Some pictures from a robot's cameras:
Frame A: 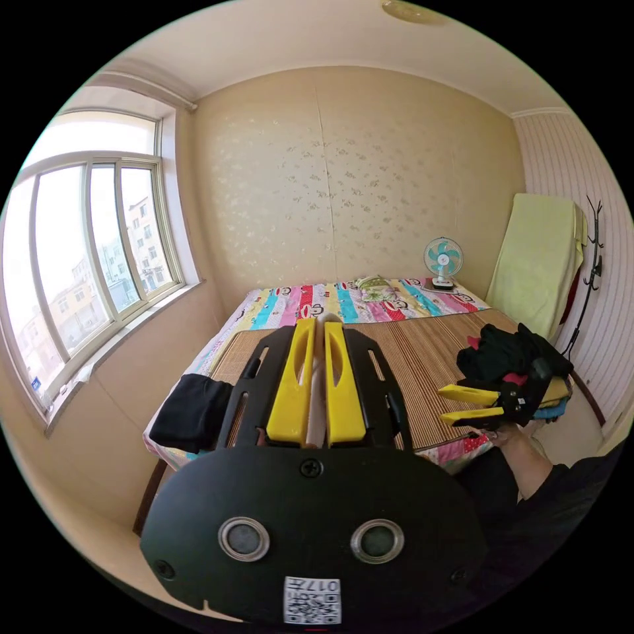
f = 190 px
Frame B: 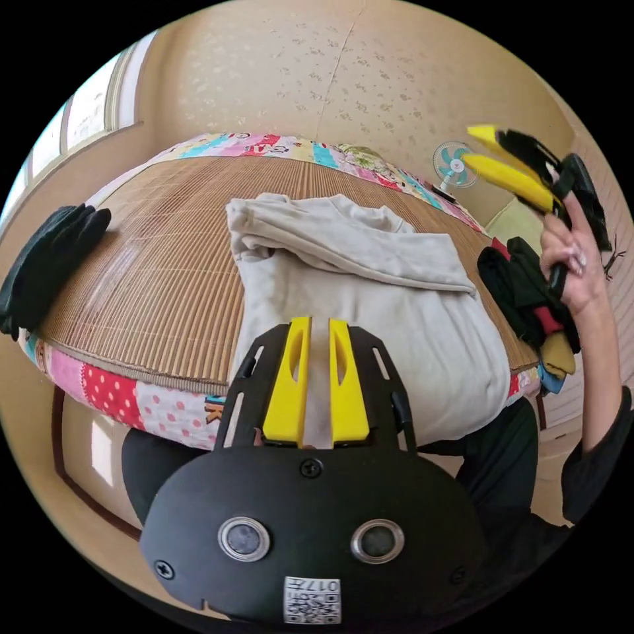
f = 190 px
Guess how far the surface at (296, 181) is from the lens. approximately 0.46 m
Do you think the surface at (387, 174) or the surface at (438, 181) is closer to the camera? the surface at (387, 174)
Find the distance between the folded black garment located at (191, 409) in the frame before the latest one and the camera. approximately 0.57 m
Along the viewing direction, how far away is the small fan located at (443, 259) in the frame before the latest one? approximately 1.40 m
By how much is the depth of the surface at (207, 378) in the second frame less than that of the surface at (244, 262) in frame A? 1.70 m
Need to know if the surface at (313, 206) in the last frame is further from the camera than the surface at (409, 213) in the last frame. no
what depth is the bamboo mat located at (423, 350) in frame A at approximately 0.88 m
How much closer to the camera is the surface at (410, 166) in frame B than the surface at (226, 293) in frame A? 0.93 m
